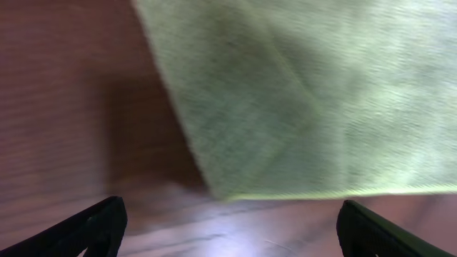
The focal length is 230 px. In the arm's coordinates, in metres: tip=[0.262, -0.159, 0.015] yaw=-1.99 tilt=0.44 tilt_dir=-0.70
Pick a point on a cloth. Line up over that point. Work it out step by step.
Cloth: pixel (310, 81)
Going straight down, the gripper lands at: (222, 191)
Offset right in the image ≈ 0.047 m
Offset up in the image ≈ 0.058 m
Image right, in the arm's axes = (cos(yaw), sin(yaw)) = (cos(-1.99), sin(-1.99)) = (-0.407, -0.913)
Image up, in the arm's axes = (-sin(yaw), cos(yaw)) = (0.913, -0.407)
Move = offset right × image right + offset up × image up = 0.047 × (-0.407, -0.913) + 0.058 × (0.913, -0.407) = (0.034, -0.067) m
Goal = tip + move = (0.262, -0.159) + (0.034, -0.067) = (0.296, -0.226) m
Distance to move = √(0.034² + (-0.067)²) = 0.075 m
Lined up before the move (within 0.02 m)? 0.075 ≥ 0.02, so no
